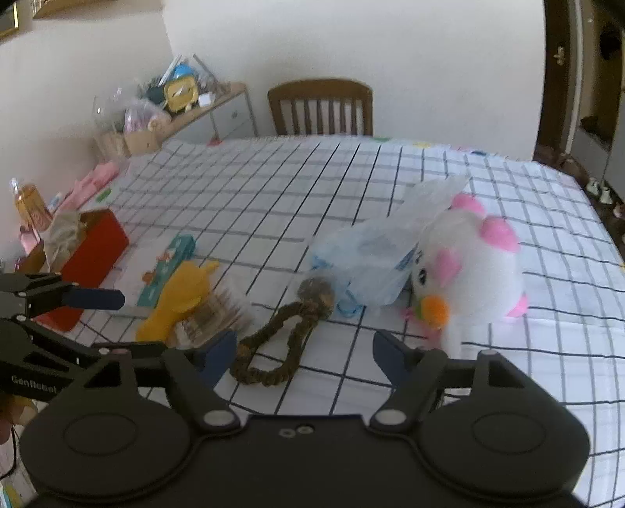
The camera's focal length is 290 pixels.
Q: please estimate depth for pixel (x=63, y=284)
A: 17.7 centimetres.
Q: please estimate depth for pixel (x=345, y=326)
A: 24.0 centimetres.
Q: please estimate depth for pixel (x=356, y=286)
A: 23.8 centimetres.
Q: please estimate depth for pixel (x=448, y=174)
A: 38.9 centimetres.
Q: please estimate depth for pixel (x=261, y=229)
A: 35.6 centimetres.
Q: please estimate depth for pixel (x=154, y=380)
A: 7.9 centimetres.
